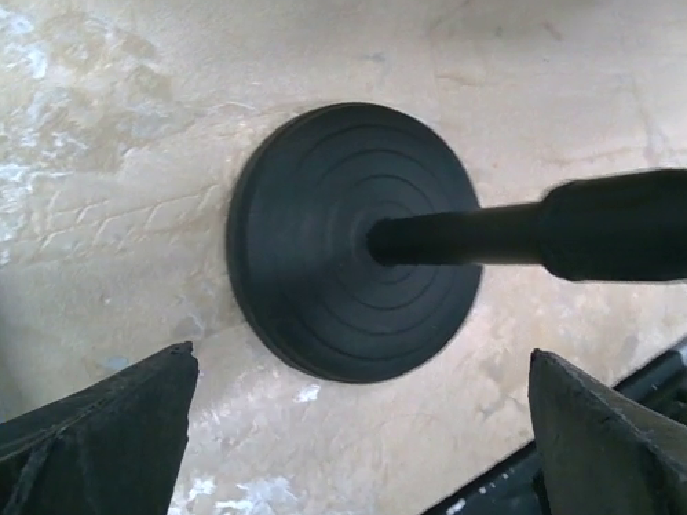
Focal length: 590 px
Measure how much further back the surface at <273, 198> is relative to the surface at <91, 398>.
10.0 cm

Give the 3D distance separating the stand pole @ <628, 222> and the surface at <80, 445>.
10.6 cm

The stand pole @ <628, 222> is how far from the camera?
11.3 cm

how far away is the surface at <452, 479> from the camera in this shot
25.9 cm

